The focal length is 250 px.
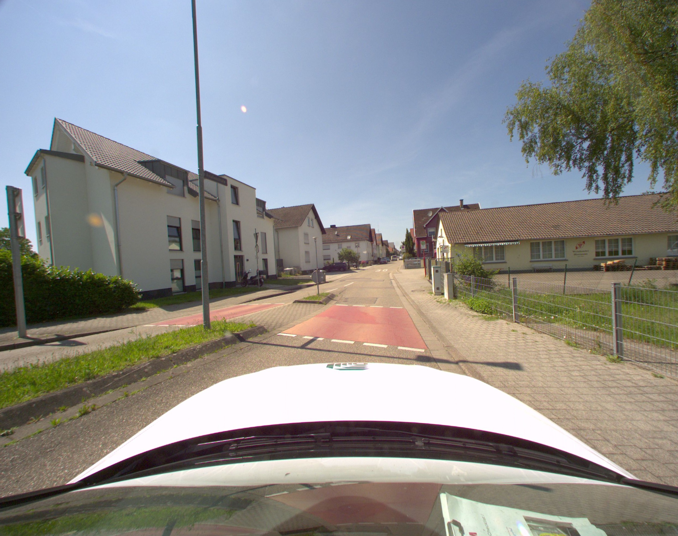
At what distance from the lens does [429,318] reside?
24.2ft

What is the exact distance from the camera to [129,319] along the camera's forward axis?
920 cm

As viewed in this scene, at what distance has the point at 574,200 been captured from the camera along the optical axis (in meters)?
25.5

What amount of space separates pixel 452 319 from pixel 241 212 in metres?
19.2

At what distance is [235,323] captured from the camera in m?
6.32

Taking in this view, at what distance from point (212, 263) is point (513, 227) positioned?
26.3 metres

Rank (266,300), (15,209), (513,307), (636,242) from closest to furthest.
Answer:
(513,307)
(15,209)
(266,300)
(636,242)

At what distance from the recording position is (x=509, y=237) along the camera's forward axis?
22.2m

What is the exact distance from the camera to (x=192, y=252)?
18.0 meters

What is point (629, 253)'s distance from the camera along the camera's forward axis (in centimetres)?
2072

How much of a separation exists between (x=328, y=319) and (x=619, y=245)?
2659 cm

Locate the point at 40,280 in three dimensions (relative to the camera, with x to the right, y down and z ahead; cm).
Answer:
(-1030, 48, 862)

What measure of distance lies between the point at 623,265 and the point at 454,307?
20.9m

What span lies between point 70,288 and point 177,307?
3.48 metres

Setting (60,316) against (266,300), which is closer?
(60,316)

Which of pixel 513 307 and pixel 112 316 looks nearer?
pixel 513 307

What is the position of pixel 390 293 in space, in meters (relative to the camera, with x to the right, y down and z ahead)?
(2.50, 1.42, 13.42)

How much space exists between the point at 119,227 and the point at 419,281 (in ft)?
62.8

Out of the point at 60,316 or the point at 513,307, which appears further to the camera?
the point at 60,316

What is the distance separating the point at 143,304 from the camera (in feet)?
41.0

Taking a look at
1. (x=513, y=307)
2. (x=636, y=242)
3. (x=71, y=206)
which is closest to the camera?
(x=513, y=307)

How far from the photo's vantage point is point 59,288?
8946 mm

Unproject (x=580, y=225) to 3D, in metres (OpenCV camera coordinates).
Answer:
(20.42, -3.46, 21.88)
